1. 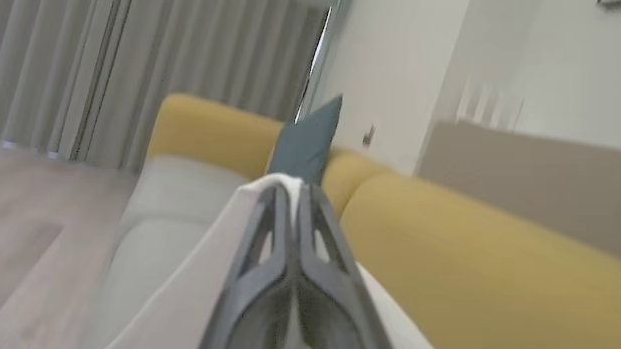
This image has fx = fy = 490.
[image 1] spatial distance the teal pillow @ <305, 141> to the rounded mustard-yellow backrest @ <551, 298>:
120 centimetres
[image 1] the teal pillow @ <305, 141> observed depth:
183 centimetres
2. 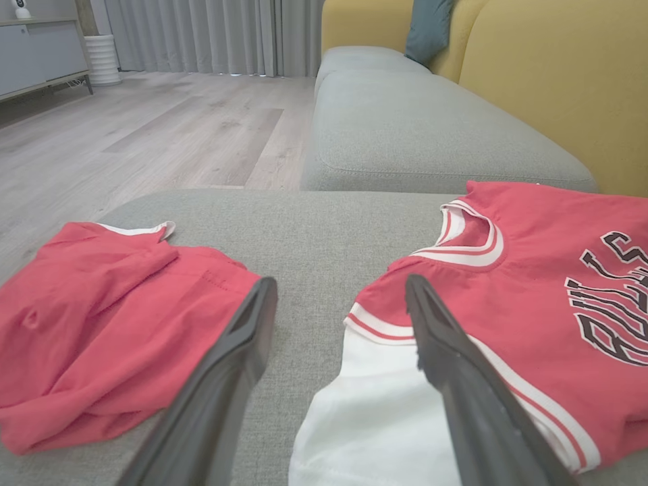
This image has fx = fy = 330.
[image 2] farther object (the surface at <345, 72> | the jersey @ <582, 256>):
The surface at <345, 72>
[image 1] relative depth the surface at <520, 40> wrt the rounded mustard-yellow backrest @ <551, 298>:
109 centimetres
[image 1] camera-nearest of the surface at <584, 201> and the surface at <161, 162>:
The surface at <584, 201>
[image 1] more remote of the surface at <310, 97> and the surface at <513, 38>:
The surface at <310, 97>
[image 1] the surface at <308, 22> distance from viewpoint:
358 centimetres
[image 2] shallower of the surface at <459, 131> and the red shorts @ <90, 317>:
The red shorts @ <90, 317>
